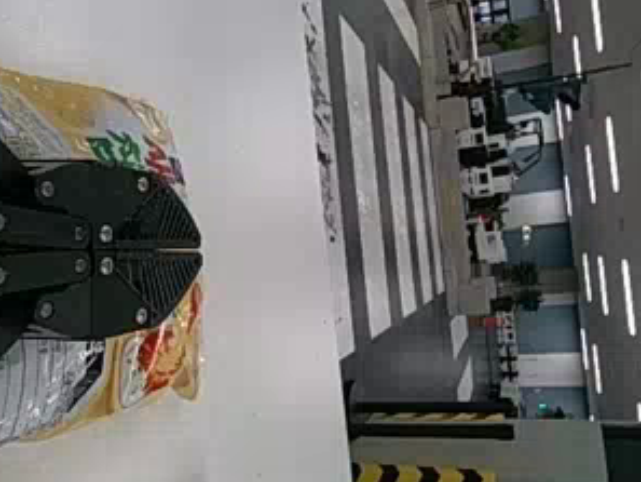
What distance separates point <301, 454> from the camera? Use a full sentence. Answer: The estimated depth of point <301, 454> from the camera is 48.4 centimeters.
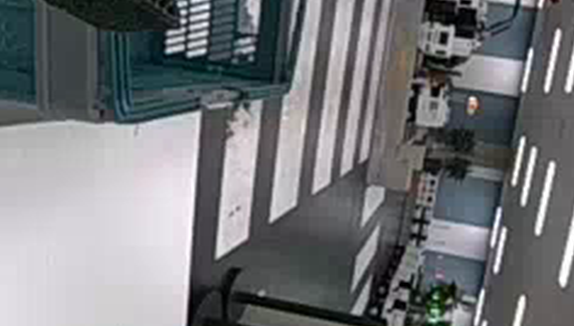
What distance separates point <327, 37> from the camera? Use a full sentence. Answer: The estimated depth of point <327, 37> from the camera is 390.1 centimeters.
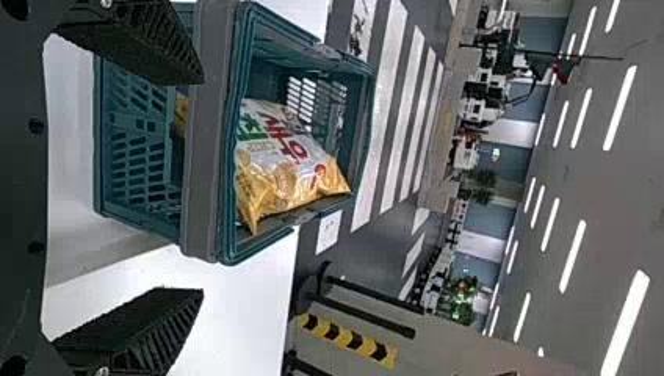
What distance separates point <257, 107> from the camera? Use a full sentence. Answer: The estimated depth of point <257, 107> from the camera is 41.4 centimeters.
